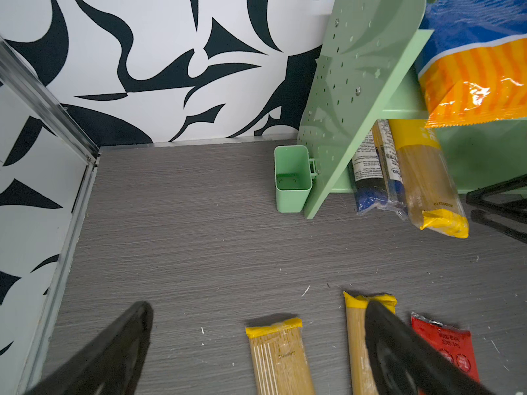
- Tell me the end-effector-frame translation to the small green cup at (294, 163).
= right by 8.2 centimeters, down by 6.7 centimeters, forward by 34.9 centimeters
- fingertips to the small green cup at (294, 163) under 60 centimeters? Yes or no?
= yes
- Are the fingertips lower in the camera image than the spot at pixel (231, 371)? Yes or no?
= no
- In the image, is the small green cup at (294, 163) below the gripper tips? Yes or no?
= no
